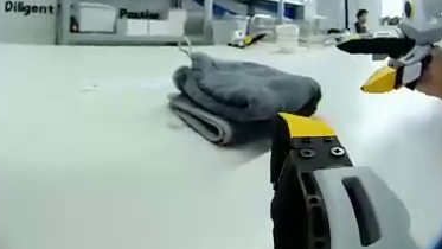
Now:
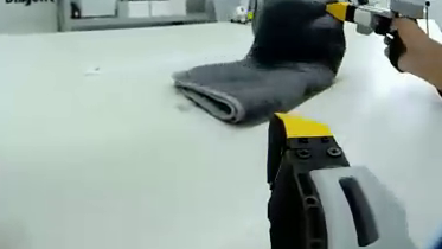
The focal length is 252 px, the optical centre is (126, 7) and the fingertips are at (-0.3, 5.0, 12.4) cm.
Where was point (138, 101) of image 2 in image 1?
[133, 119]
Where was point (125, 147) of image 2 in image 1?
[119, 163]
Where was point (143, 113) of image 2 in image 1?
[138, 131]
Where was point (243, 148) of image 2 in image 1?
[233, 170]
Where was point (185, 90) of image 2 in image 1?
[178, 111]
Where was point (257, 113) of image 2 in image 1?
[247, 134]
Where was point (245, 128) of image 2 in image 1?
[235, 150]
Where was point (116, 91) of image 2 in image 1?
[112, 108]
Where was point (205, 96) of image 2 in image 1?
[197, 118]
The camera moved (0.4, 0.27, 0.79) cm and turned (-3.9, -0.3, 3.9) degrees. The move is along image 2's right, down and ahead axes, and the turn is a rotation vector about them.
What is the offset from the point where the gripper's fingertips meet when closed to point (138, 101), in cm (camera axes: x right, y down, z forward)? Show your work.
Same point in image 1: (133, 119)
Lens distortion: small
Corrected for the turn = (133, 119) rotated by (3.9, 0.3, -3.9) degrees = (141, 98)
Disparity in x = 141 − 138 = 3 px, too small to triangulate
Estimated depth ≈ 31.2 cm
Right of the camera ≈ 1.5 cm
Down from the camera ≈ 12.2 cm
From the fingertips = (right, down, depth) − fingertips = (1.5, 12.2, 31.2) − (-0.3, 5.0, 12.4) = (1.8, 7.2, 18.8) cm
Would the fingertips close on that exact spot? no
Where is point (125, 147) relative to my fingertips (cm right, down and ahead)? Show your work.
Same point in image 1: (119, 163)
Lens distortion: too large to triangulate
Estimated depth ≈ 20.2 cm
Right of the camera ≈ -0.1 cm
Down from the camera ≈ 12.6 cm
From the fingertips = (right, down, depth) − fingertips = (-0.1, 12.6, 20.2) − (-0.3, 5.0, 12.4) = (0.2, 7.6, 7.8) cm
Would the fingertips close on that exact spot? no
